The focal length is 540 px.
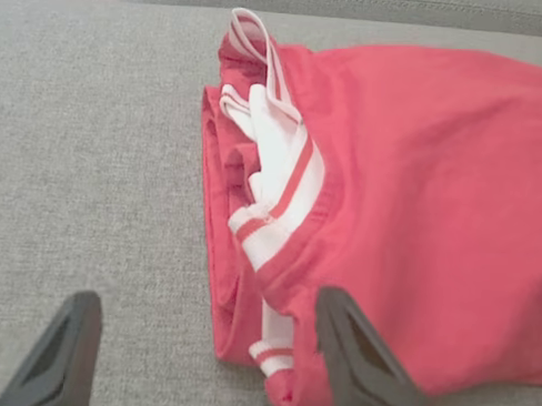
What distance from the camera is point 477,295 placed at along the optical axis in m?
0.17

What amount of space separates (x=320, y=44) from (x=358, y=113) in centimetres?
14.9

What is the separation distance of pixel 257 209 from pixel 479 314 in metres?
0.07

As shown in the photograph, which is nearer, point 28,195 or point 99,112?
point 28,195

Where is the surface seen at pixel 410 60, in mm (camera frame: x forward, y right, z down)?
(254, 60, -62)

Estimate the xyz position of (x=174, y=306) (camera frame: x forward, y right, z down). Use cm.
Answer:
(17.7, -3.2, 3.4)

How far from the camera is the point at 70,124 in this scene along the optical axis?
246 millimetres

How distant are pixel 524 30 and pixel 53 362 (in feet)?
2.14

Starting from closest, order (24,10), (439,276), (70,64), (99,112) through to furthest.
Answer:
(439,276) < (99,112) < (70,64) < (24,10)

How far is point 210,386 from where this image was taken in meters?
0.16

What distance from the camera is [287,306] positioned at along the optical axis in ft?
0.48

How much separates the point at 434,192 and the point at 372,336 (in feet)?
0.36

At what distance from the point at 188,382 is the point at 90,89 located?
0.568ft

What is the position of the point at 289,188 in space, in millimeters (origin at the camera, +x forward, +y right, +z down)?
(181, 5, -5)

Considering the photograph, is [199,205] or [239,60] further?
[239,60]

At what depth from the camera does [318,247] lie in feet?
0.52

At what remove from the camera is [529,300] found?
6.48 inches

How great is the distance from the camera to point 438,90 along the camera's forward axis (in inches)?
9.08

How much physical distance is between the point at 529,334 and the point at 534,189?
5.5 cm

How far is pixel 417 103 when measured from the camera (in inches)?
8.67

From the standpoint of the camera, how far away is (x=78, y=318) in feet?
0.29

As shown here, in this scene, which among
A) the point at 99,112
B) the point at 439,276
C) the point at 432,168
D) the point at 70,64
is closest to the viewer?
the point at 439,276
